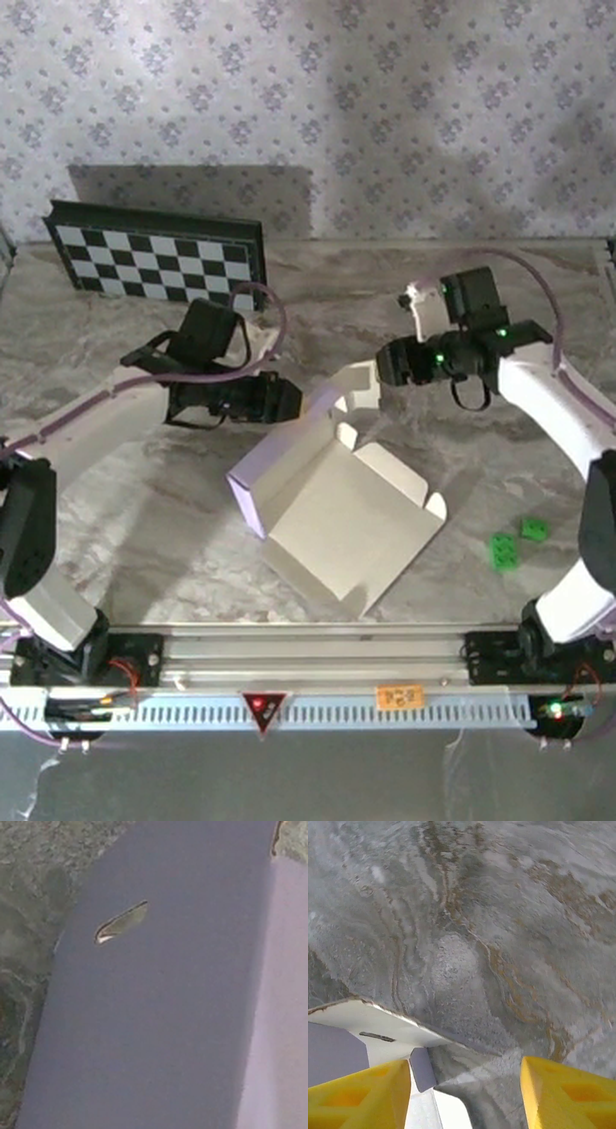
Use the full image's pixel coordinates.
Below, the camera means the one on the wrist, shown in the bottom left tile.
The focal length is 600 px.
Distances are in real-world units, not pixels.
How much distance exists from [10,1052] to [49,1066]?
0.029 metres

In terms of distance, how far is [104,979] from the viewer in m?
0.161

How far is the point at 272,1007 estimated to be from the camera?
91mm

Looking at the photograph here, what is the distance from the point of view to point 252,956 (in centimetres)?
9.3

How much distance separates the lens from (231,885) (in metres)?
0.107

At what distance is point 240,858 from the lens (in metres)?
0.107

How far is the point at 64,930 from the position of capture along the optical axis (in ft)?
0.726

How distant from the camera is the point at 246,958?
0.094m

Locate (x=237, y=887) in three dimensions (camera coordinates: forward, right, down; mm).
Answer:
(104, 15, -15)

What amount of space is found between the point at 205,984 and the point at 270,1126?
0.028 metres

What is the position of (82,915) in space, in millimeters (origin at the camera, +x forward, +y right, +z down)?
(203, -23, -20)

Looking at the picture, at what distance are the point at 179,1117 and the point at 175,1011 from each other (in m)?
0.022

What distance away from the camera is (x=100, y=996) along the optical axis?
0.160 metres

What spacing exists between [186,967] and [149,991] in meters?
0.017

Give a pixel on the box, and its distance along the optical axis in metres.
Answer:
[222, 1062], 0.093 metres
